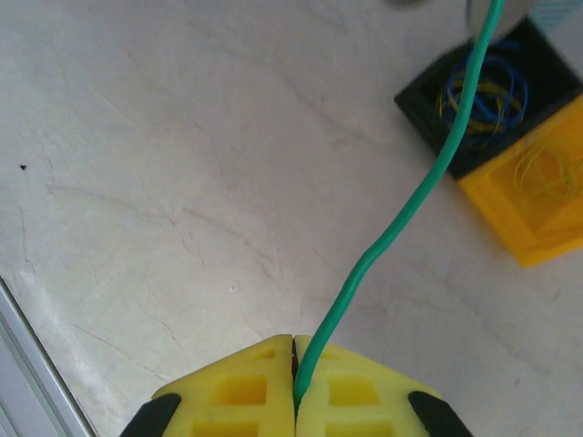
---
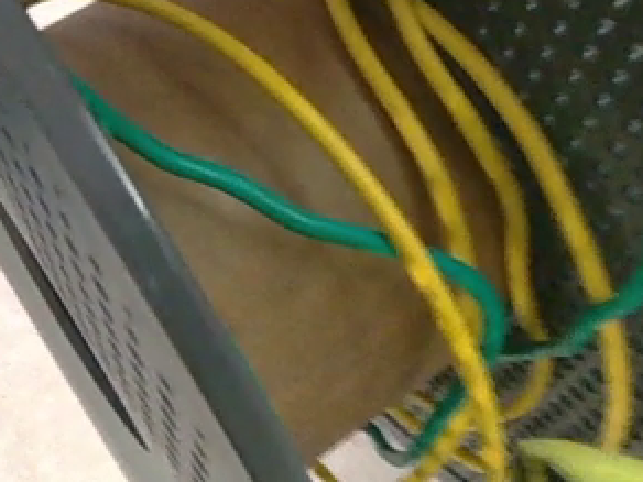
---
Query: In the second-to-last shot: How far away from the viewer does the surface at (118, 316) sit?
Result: About 0.328 m.
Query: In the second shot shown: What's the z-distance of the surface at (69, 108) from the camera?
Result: About 0.066 m.
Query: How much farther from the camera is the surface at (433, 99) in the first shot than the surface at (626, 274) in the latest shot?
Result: 0.323 m.
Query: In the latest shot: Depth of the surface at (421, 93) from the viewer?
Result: About 0.120 m.
